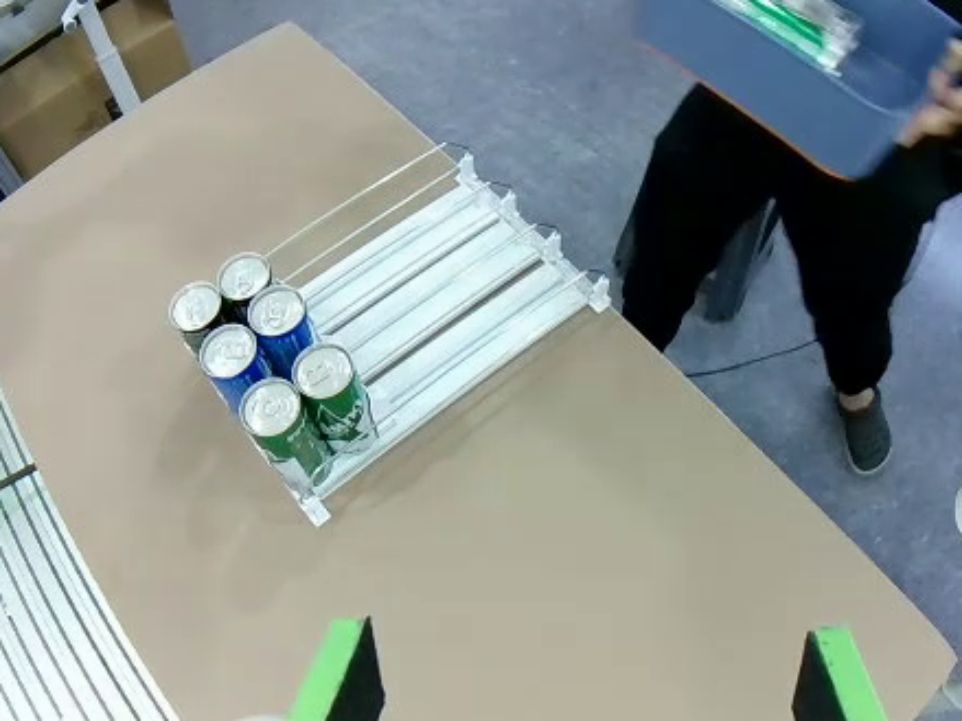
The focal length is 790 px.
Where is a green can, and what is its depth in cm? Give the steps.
Pixel: (325, 375)
Edges: (308, 413), (361, 386)
Size in pixels = √((361 - 308)² + (413 - 386)²) = 59 px
True size ≈ 5.0 cm
Distance from the camera = focal length × true size / size in pixels = 790 × 5.0 / 59 = 66.9 cm
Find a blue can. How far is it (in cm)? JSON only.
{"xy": [233, 360], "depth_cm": 61.7}
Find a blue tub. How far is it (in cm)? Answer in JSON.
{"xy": [842, 123], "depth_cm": 60.2}
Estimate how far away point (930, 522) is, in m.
1.718
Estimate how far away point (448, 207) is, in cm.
86.1
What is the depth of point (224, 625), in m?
0.665
